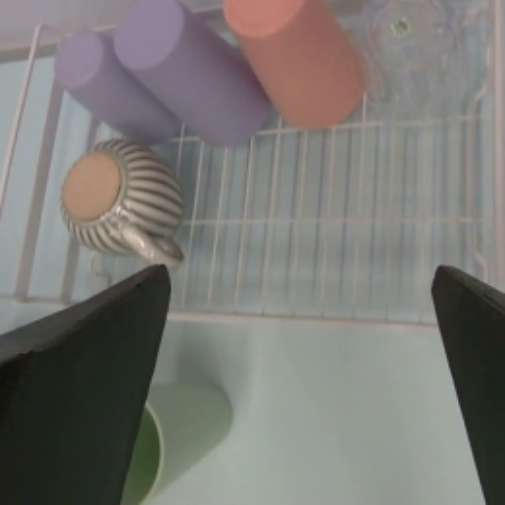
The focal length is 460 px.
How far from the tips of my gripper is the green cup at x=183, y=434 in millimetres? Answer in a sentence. Measured from the fingertips, the green cup at x=183, y=434 is 246 millimetres away.
